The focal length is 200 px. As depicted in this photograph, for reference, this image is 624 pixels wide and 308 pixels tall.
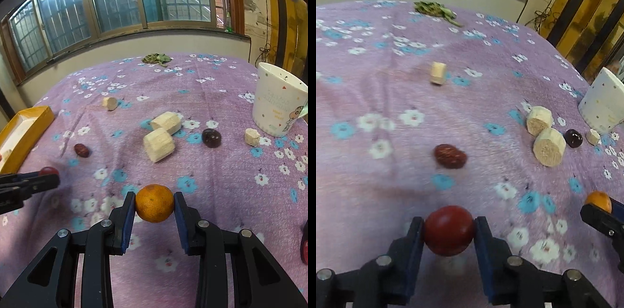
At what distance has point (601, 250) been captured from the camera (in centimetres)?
18.1

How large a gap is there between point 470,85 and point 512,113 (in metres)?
0.066

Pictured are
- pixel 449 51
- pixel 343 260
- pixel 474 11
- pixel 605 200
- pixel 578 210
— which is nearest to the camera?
pixel 343 260

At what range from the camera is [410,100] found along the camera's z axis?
20.6 centimetres

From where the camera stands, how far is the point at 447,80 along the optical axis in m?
0.250

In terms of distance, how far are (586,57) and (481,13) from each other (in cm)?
105.4

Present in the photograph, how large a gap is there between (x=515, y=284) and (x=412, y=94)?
206mm

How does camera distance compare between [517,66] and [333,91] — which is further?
[517,66]

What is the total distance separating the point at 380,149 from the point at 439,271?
4.36 inches

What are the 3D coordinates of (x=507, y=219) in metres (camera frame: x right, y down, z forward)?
(0.033, 0.056, 0.166)

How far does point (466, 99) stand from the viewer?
0.779 feet

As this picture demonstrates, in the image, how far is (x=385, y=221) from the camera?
0.131m

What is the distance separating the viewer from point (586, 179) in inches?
9.45

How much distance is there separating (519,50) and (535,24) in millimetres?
1147

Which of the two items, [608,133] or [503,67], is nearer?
[503,67]

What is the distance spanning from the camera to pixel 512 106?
26.3 centimetres

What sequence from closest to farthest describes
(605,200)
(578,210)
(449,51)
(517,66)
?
1. (605,200)
2. (578,210)
3. (449,51)
4. (517,66)

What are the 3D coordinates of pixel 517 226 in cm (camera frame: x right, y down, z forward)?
(4.3, 6.2, 16.6)

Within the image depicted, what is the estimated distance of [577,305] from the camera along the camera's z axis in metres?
0.046

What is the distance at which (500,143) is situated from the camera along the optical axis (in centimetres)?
21.2

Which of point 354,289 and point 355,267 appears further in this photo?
point 355,267

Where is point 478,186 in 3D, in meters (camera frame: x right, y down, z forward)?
(0.007, 0.028, 0.175)

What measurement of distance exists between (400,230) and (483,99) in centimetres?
18.4
